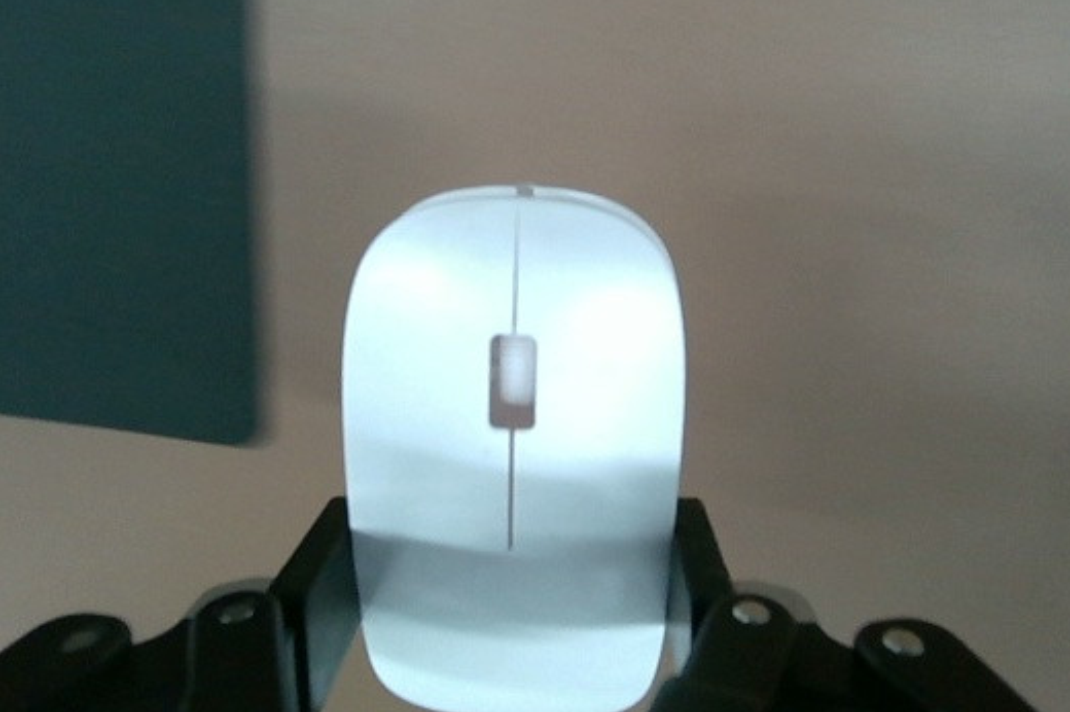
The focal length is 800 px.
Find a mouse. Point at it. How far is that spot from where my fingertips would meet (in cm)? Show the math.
Where the fingertips would meet: pixel (514, 563), depth ≈ 16.4 cm
Mouse: pixel (513, 330), depth ≈ 12.5 cm
Forward = object depth − fingertip depth = 12.5 − 16.4 = -3.9 cm
Right of the fingertips ≈ 0.2 cm
Down from the fingertips ≈ -5.2 cm
Distance = √(forward² + right² + down²) = √((-3.9)² + 0.2² + (-5.2)²) = 6.5 cm
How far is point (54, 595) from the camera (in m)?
0.354
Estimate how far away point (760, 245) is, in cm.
27.6
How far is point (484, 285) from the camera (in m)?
0.124
